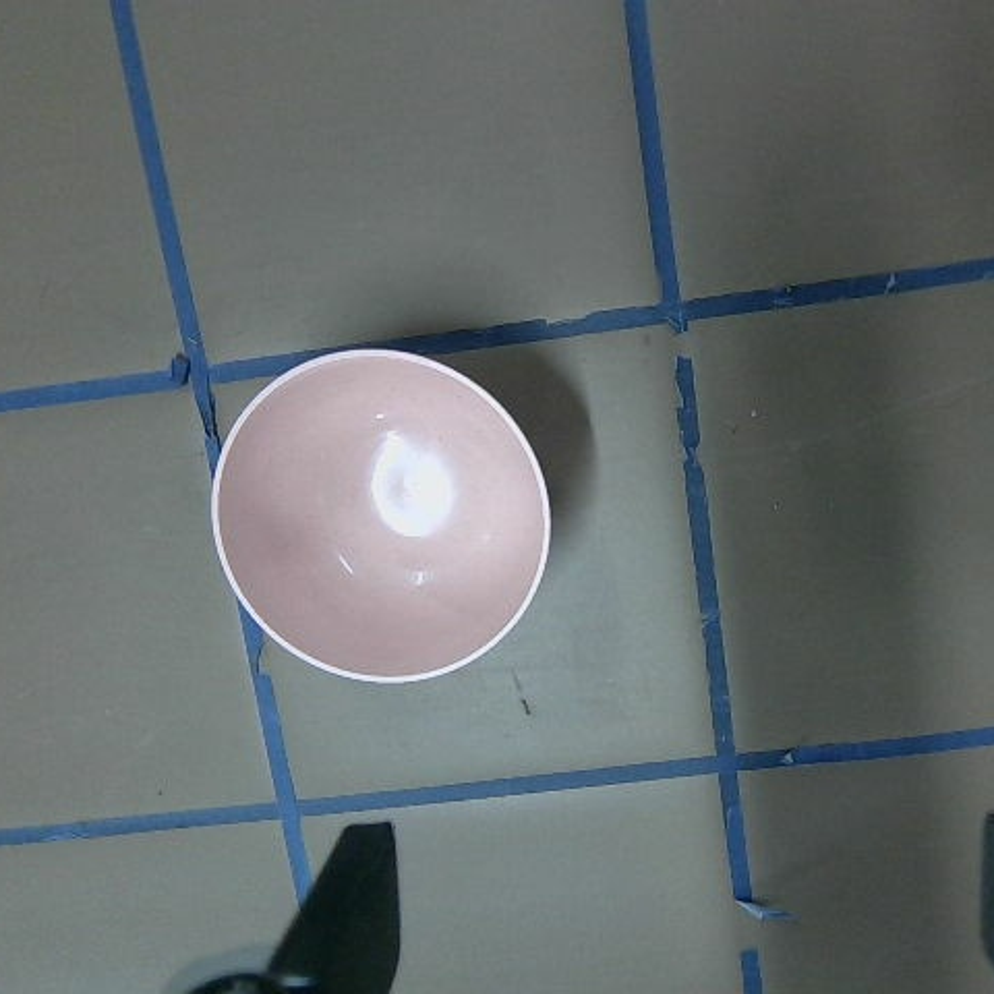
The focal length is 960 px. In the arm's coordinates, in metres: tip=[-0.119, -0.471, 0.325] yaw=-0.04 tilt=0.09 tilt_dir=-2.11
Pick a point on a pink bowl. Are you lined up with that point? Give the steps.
Pink bowl: pixel (384, 522)
Going straight down, the gripper lands at: (660, 496)
Error right in the picture ≈ -0.139 m
Error up in the picture ≈ -0.012 m
Picture right, in the arm's axes = (cos(yaw), sin(yaw)) = (cos(-0.04), sin(-0.04)) = (0.999, -0.040)
Picture up, in the arm's axes = (-sin(yaw), cos(yaw)) = (0.040, 0.999)
Move = error right × picture right + error up × picture up = -0.139 × (0.999, -0.040) + (-0.012) × (0.040, 0.999) = (-0.139, -0.006) m
Goal = tip + move = (-0.119, -0.471) + (-0.139, -0.006) = (-0.258, -0.477) m
Length of the move = √((-0.139)² + (-0.006)²) = 0.139 m
Lined up (within 0.02 m)? 0.139 ≥ 0.02, so no
